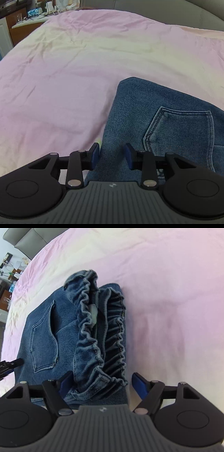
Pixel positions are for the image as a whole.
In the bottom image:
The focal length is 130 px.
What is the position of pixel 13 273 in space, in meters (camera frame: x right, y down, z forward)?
(-1.229, -0.875, 1.094)

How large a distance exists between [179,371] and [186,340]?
0.038m

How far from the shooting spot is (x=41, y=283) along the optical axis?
417mm

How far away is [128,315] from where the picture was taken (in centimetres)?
18.8

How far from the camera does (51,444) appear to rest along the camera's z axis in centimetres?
3.1

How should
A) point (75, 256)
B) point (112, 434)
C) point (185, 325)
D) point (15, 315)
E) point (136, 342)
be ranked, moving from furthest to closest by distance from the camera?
1. point (15, 315)
2. point (75, 256)
3. point (136, 342)
4. point (185, 325)
5. point (112, 434)

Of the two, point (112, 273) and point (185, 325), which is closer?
point (185, 325)

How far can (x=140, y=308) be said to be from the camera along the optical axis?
0.182 m

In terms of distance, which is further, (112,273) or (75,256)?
(75,256)

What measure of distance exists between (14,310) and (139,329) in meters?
0.696

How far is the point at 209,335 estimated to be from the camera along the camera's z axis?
120mm

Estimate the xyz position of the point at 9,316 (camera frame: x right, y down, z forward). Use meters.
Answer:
(-0.607, -0.147, 0.563)

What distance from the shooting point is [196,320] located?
13.4 centimetres

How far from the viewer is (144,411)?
0.185 feet

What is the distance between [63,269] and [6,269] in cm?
154.6

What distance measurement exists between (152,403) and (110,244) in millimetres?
342

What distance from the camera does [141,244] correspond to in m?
0.212

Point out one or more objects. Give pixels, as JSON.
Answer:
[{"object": "pants", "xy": [44, 335]}]
